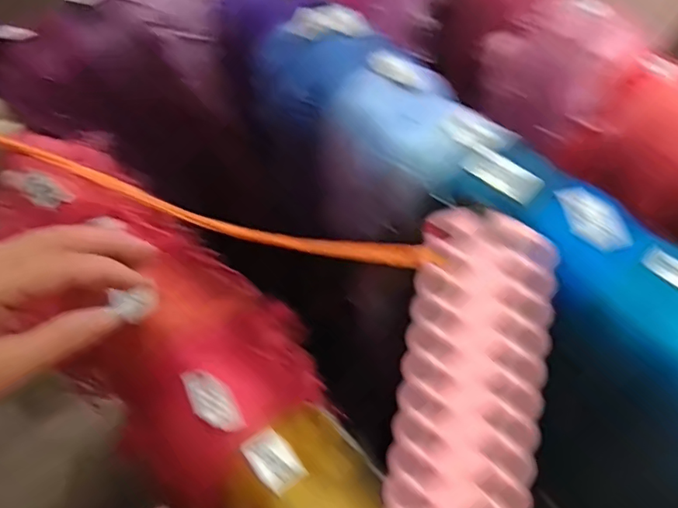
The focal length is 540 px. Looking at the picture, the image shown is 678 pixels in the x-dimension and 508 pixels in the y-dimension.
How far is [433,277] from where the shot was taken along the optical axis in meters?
0.297

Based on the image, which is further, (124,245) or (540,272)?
(540,272)

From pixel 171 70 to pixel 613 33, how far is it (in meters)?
0.351

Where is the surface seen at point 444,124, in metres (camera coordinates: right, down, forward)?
(0.065, -0.080, 0.344)

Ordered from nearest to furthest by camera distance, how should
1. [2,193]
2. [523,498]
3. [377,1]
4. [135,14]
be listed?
[523,498] < [2,193] < [135,14] < [377,1]

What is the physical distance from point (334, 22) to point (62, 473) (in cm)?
129.5

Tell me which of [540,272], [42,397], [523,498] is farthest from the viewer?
[42,397]

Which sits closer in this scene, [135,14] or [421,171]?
[421,171]

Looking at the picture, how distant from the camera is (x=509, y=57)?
1.537 feet

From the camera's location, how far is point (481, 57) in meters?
0.477

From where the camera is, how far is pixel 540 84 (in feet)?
1.514

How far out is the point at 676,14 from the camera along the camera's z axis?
162.3 centimetres

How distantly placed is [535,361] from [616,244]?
3.06 inches

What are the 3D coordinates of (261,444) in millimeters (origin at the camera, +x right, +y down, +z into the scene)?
(-44, 107, 298)

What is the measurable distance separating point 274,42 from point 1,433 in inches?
57.99

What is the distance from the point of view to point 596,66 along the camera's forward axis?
1.444 feet

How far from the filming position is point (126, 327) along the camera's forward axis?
0.320 meters

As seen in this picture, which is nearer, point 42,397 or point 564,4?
point 564,4

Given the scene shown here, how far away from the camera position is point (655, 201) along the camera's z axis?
415mm

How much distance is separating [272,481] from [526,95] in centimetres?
36.5

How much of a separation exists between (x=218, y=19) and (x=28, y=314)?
289 mm

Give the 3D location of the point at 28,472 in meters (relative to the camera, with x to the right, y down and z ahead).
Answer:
(-0.756, 0.532, 1.254)

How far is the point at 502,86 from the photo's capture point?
18.69 inches
